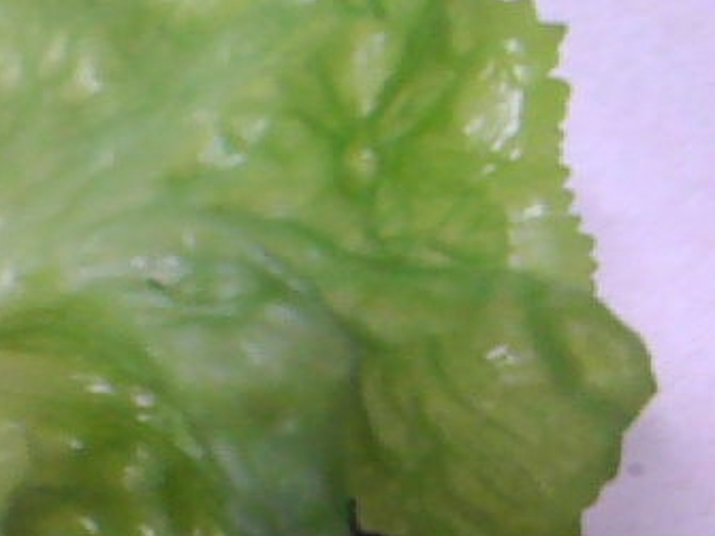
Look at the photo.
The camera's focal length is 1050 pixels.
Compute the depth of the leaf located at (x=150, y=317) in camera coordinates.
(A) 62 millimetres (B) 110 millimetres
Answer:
(B) 110 millimetres
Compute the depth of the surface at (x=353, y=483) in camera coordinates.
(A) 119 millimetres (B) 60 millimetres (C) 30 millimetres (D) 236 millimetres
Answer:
(A) 119 millimetres
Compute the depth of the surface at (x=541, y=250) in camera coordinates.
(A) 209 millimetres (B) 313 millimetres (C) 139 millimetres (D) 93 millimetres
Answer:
(C) 139 millimetres
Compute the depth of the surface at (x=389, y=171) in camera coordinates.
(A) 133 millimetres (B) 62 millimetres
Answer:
(A) 133 millimetres
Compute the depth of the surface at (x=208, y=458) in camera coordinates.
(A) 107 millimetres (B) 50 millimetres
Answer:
(A) 107 millimetres
